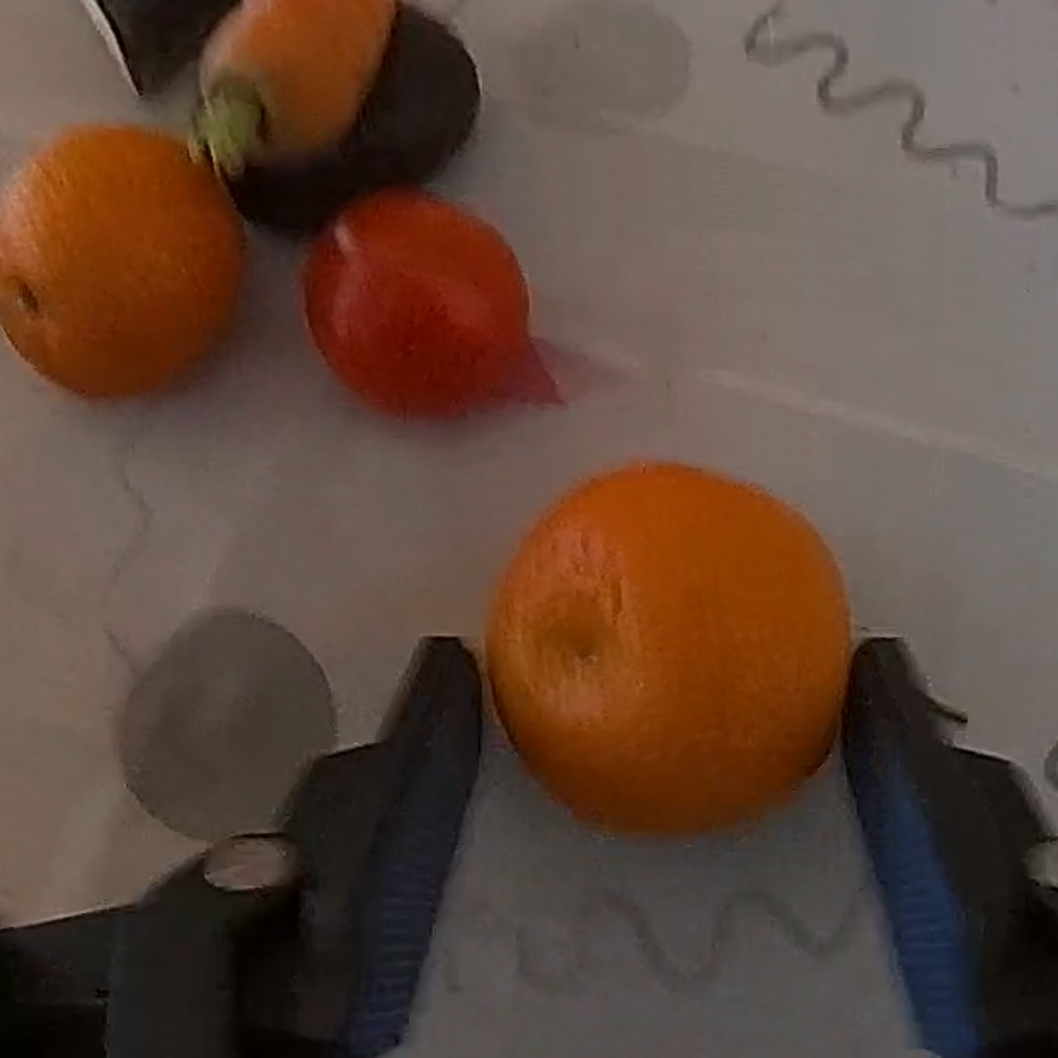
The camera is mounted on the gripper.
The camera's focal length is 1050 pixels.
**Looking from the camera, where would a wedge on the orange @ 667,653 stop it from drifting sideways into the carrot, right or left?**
Left

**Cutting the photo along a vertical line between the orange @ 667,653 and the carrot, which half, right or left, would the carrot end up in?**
Left

